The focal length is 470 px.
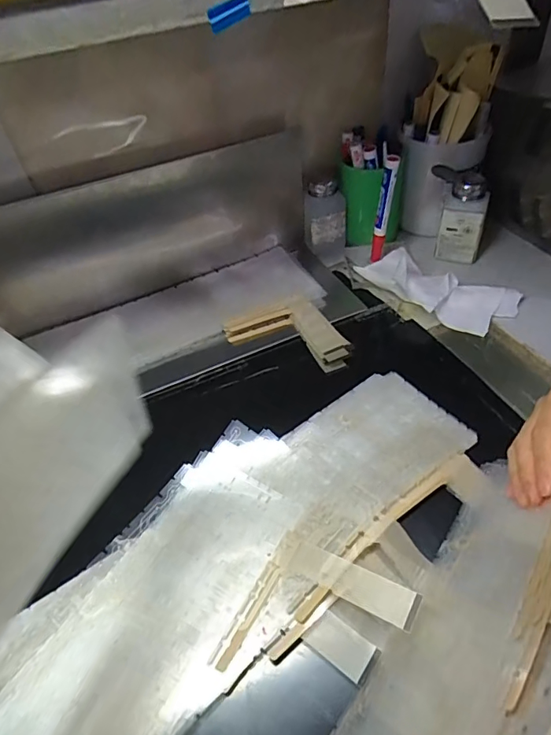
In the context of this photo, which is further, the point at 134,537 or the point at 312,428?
the point at 312,428

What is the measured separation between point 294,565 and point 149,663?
0.12 meters

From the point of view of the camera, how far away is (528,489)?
326mm

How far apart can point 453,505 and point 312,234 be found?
418mm

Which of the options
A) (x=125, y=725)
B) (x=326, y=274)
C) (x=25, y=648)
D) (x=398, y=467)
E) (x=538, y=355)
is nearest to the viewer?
(x=125, y=725)

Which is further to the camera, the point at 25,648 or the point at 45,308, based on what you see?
the point at 45,308

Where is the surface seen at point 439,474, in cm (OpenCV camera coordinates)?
(14.4, 9.4, 40.9)

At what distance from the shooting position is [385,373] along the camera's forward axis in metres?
0.51

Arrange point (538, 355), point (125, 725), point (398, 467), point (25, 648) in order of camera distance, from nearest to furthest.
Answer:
1. point (125, 725)
2. point (25, 648)
3. point (398, 467)
4. point (538, 355)

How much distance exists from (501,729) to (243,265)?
1.862 feet

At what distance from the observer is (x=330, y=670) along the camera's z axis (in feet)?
1.05

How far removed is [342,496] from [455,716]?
180mm

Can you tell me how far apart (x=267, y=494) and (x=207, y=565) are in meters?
0.08

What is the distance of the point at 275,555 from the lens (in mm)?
374

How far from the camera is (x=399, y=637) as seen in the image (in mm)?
323

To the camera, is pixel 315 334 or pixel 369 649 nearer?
pixel 369 649

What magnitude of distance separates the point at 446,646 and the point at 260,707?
0.423 feet

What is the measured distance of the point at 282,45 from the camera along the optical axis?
630 millimetres

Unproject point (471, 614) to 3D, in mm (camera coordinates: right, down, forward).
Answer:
(122, 154, 291)

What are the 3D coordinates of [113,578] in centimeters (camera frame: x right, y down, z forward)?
(-12.8, 16.8, 37.1)

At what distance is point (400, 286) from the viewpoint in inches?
22.51

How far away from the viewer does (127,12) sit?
0.835 ft

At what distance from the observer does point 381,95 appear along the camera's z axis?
630 millimetres
